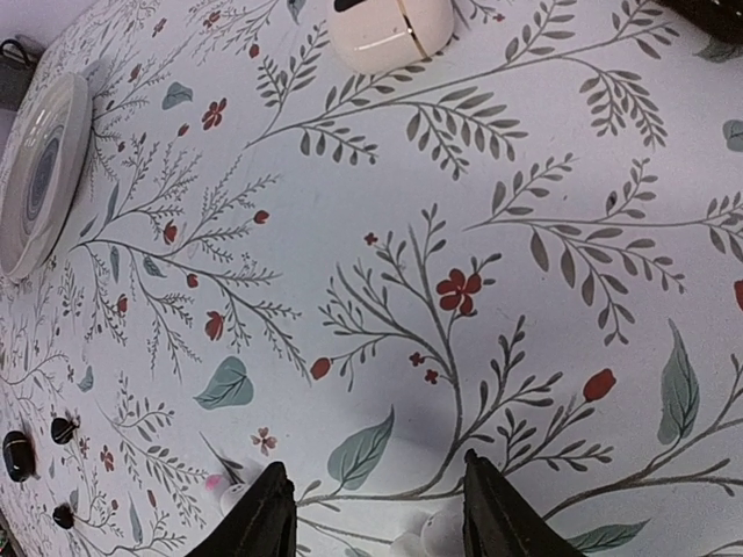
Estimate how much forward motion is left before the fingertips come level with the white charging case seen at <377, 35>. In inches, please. 2.8 in.
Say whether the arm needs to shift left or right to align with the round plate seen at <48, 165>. Left.
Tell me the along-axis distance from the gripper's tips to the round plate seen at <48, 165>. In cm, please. 21.0 cm.
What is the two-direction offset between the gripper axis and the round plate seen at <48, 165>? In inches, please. 11.1 in left, then 2.6 in up.
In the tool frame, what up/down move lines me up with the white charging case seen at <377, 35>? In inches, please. 4.3 in up.
